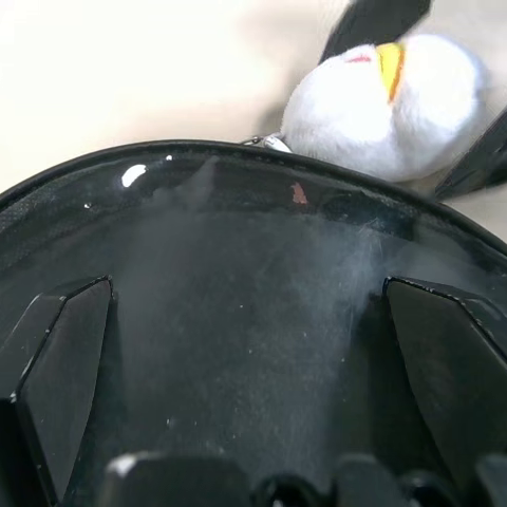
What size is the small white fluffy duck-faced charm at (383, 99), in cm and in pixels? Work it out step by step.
Actual span ~ 5.3 cm
Endpoints: (306, 76), (476, 127)
Span in the image = sqrt((476 - 306)**2 + (127 - 76)**2) = 177 px
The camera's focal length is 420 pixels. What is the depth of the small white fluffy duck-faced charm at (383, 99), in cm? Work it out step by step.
Depth = focal length * actual span / span in the image = 420 * 5.3 / 177 = 12.6 cm
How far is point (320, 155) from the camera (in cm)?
11.9
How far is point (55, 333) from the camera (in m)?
0.07
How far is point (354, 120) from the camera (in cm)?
12.5
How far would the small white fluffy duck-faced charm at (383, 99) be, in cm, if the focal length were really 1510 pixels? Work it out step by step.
Depth = focal length * actual span / span in the image = 1510 * 5.3 / 177 = 45.2 cm
